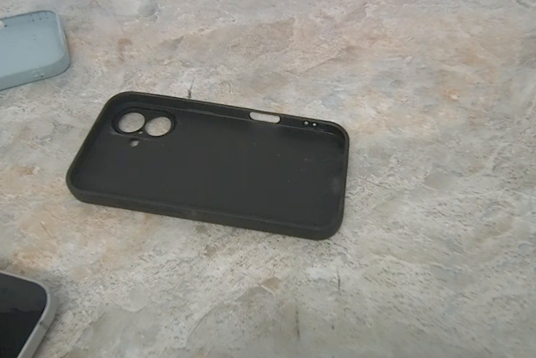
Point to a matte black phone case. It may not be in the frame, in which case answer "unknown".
(214, 165)
